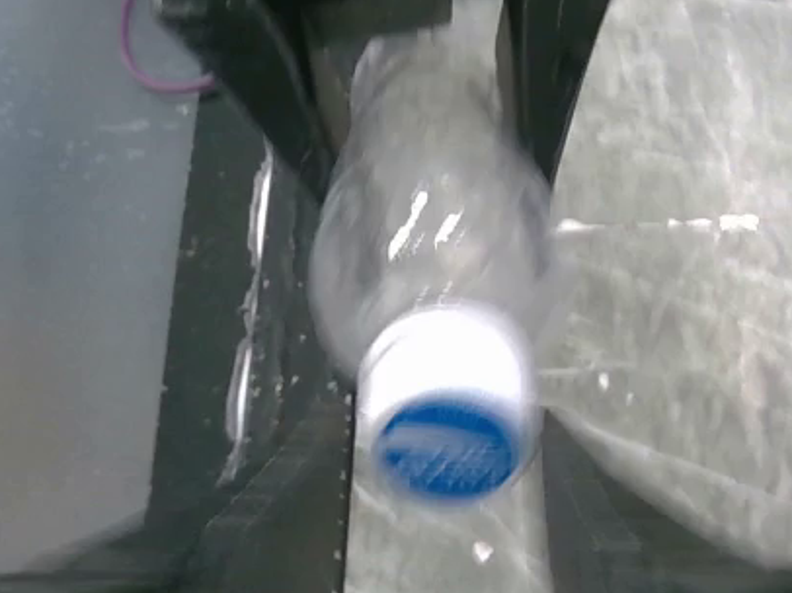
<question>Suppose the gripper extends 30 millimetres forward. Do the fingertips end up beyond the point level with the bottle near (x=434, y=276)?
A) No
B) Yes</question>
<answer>B)</answer>
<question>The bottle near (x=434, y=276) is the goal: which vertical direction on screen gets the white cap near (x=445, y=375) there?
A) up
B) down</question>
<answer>A)</answer>
